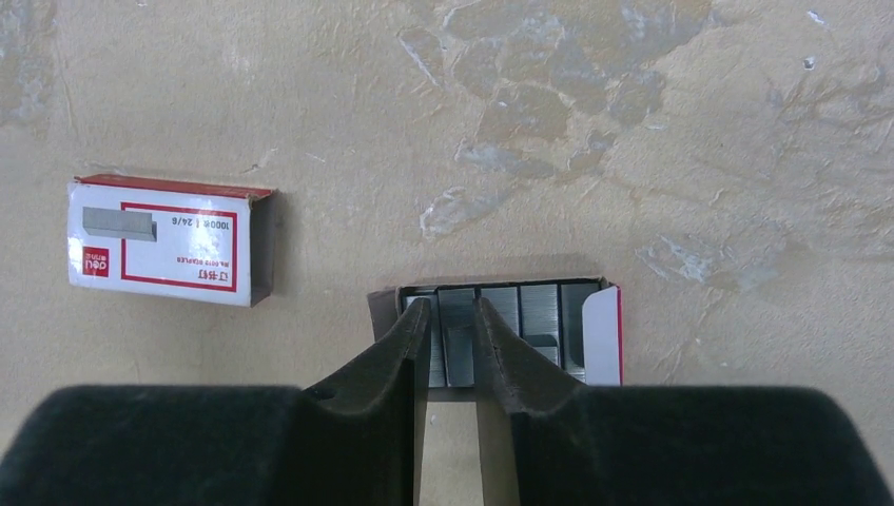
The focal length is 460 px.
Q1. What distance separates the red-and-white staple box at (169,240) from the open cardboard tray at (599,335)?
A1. It's about 14.5 centimeters.

